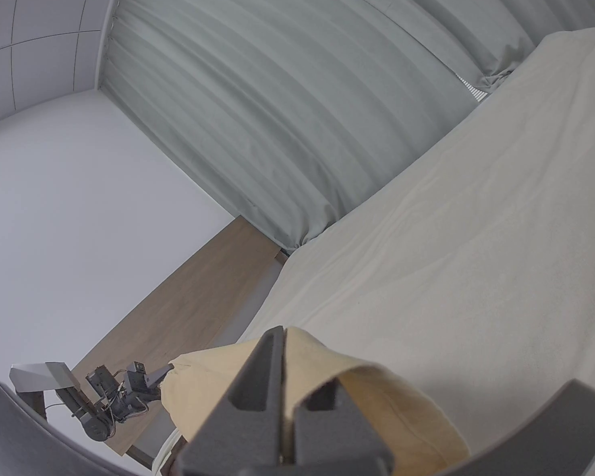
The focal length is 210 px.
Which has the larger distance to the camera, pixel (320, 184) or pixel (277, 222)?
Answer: pixel (277, 222)
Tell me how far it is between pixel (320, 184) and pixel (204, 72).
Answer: 97.3 centimetres
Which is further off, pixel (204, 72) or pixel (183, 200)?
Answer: pixel (183, 200)
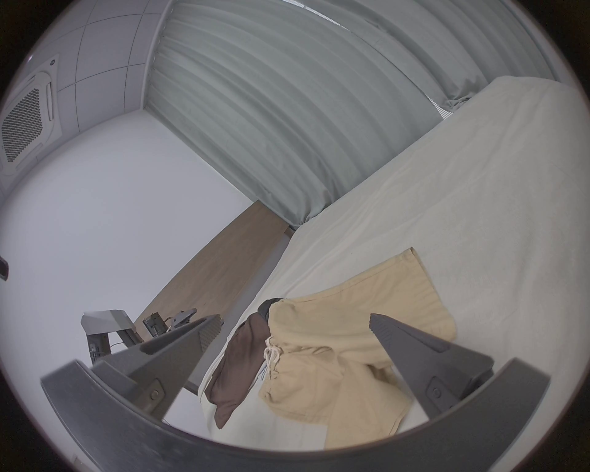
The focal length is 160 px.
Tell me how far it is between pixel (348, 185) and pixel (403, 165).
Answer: 47.2 centimetres
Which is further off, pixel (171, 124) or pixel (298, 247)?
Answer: pixel (171, 124)
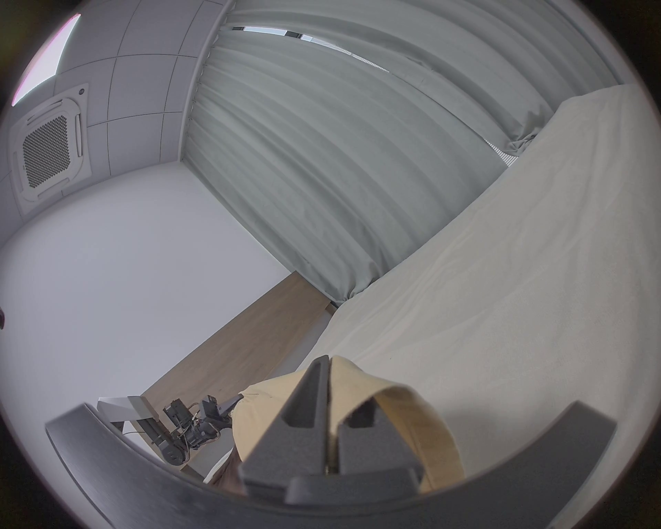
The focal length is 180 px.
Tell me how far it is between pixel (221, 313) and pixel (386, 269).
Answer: 111.4 centimetres
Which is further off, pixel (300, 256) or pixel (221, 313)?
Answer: pixel (300, 256)
